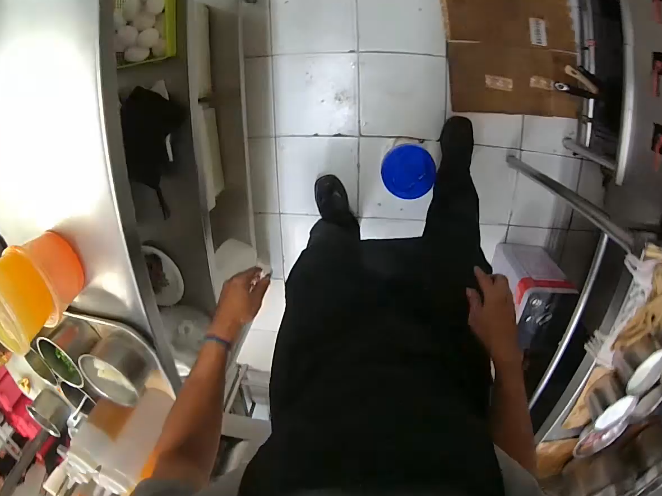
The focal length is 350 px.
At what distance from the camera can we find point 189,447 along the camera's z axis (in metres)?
0.376

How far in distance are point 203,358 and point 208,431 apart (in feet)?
0.362

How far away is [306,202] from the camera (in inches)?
49.37

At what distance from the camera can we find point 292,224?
1306 millimetres

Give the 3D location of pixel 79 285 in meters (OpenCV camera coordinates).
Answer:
(-0.399, 0.063, 0.445)

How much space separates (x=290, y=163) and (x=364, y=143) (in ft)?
0.886

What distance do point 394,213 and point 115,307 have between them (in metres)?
0.980

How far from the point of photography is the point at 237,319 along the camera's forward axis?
525 millimetres

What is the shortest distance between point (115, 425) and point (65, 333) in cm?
18.9

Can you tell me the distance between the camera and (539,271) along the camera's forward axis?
1010 millimetres

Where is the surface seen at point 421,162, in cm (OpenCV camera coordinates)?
(26.6, -24.6, 96.2)

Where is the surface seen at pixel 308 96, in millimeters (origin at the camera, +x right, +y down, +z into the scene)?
(-70, -510, 1086)

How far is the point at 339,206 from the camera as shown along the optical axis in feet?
3.977

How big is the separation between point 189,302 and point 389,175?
0.666 metres

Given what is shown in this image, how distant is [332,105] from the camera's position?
109.3 centimetres

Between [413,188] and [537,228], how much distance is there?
0.603 m

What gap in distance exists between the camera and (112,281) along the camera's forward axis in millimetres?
461

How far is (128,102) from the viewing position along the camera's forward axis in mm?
634
